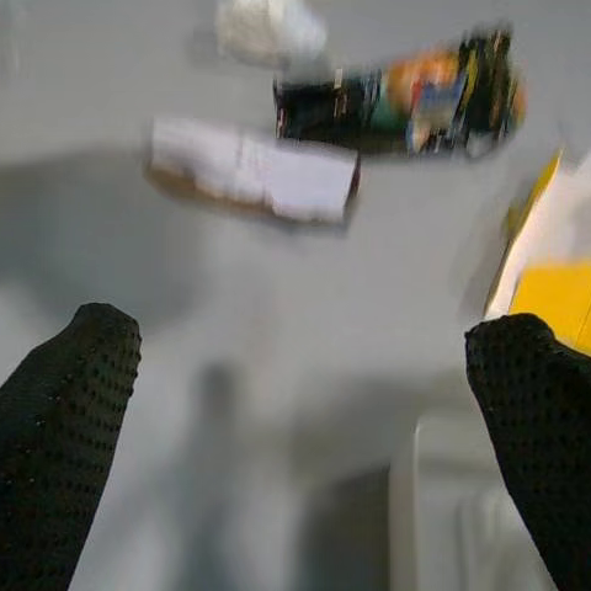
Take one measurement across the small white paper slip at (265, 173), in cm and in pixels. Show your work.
True size: about 8.9 cm
Opposite edges: (148, 148), (352, 192)
Size in pixels = sqrt((352 - 148)^2 + (192 - 148)^2) = 209 px
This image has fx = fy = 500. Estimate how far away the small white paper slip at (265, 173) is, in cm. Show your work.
Depth = focal length * true size / size in pixels = 500 * 8.9 / 209 = 21.3 cm
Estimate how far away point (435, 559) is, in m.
0.115
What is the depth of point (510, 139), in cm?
25.0
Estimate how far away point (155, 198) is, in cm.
21.0
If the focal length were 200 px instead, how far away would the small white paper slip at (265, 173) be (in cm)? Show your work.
Depth = focal length * true size / size in pixels = 200 * 8.9 / 209 = 8.5 cm
